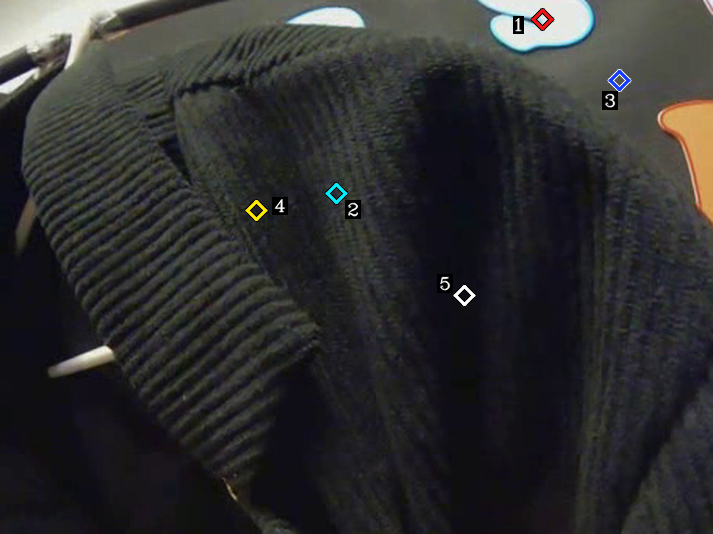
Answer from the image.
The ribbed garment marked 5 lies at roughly 104 millimetres from the camera.
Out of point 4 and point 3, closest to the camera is point 4.
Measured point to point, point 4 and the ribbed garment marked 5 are 50 millimetres apart.
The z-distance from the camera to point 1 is 813 millimetres.
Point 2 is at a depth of 106 millimetres.
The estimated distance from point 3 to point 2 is 914 millimetres.
